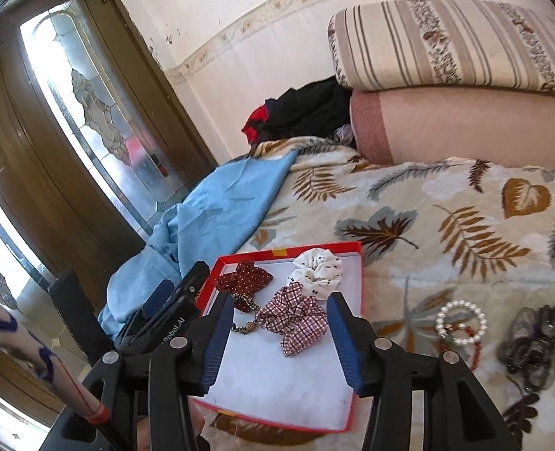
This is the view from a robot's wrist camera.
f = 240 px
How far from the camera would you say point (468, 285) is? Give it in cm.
23
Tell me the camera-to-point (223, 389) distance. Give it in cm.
26
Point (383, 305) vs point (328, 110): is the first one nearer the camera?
Yep
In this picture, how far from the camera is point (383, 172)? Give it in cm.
51
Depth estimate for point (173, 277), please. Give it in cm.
44
